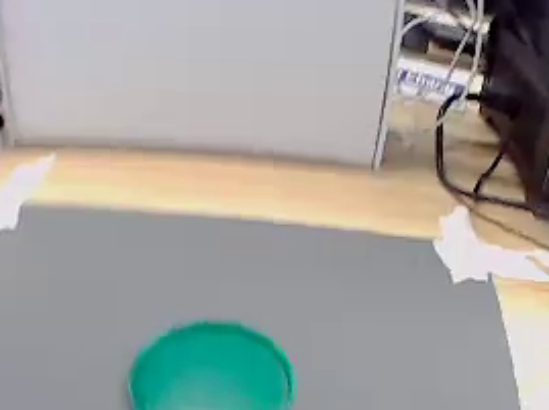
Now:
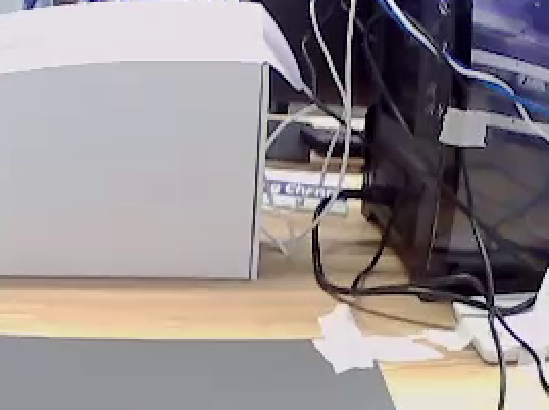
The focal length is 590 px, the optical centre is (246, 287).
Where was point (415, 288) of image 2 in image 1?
[531, 207]
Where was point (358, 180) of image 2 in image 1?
[479, 81]
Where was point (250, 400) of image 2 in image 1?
[367, 302]
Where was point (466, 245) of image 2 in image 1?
out of view
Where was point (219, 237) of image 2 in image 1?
[344, 124]
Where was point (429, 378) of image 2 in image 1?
[538, 301]
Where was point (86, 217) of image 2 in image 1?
[208, 92]
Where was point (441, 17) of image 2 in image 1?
out of view
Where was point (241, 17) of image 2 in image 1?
out of view
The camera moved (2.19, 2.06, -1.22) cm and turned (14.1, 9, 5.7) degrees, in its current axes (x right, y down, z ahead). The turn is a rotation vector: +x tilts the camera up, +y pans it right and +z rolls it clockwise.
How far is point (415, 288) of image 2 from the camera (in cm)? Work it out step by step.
Match in image 1: (531, 207)
Lens distortion: too large to triangulate
Depth ≈ 48.7 cm
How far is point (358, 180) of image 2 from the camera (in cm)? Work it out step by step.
Match in image 1: (479, 81)
Lens distortion: too large to triangulate
Depth ≈ 76.3 cm
